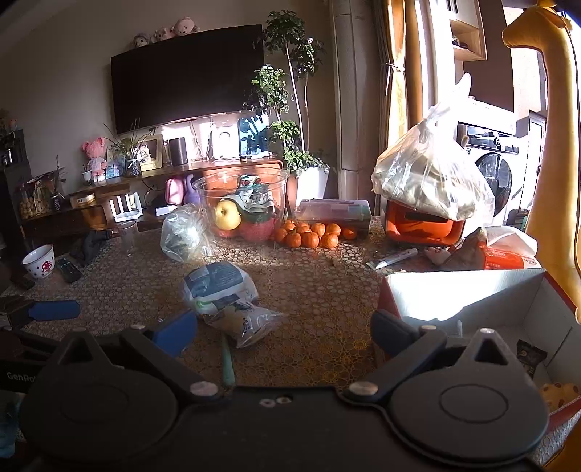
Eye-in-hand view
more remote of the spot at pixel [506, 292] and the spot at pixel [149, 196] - The spot at pixel [149, 196].
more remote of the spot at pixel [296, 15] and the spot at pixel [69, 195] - The spot at pixel [69, 195].
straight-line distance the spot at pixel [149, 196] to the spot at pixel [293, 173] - 4 ft.
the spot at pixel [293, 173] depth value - 6 ft.
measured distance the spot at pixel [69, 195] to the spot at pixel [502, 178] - 11 ft.
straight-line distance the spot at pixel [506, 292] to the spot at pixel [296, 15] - 6 ft.
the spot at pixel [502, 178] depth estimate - 5 ft.
